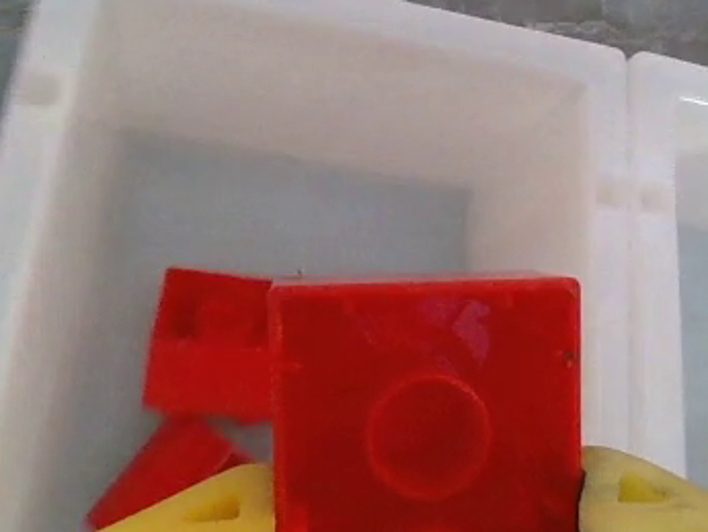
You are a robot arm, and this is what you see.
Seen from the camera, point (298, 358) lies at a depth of 0.078 m.
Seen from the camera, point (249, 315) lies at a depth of 0.191 m.
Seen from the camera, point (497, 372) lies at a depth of 0.080 m.
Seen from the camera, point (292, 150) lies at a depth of 0.224 m.
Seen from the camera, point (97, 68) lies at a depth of 0.161 m.
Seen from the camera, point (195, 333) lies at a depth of 0.188 m.
